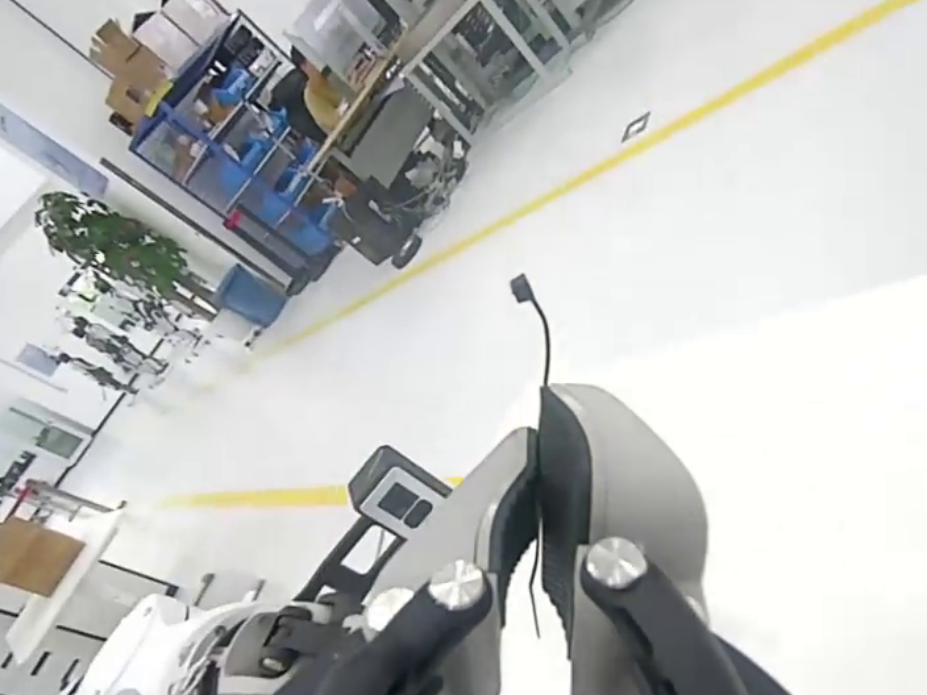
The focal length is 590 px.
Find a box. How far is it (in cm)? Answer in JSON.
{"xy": [30, 556], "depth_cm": 231.3}
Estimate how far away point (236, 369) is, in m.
5.321
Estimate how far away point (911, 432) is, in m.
0.333
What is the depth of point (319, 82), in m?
3.997
